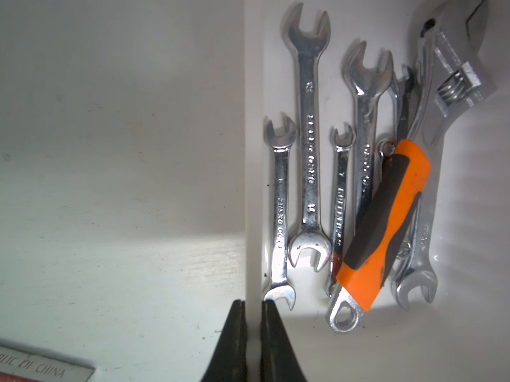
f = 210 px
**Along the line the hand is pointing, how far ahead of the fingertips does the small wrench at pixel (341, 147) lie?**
About 7.5 cm

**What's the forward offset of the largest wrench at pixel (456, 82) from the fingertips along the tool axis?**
About 8.5 cm

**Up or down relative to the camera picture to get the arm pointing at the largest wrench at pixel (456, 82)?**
Up

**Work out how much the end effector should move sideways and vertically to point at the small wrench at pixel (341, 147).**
Right: 5.6 cm, then up: 4.7 cm

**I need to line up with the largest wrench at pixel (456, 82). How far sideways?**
Right: 12.5 cm

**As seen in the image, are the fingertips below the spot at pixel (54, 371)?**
No

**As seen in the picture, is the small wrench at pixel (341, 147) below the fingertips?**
No

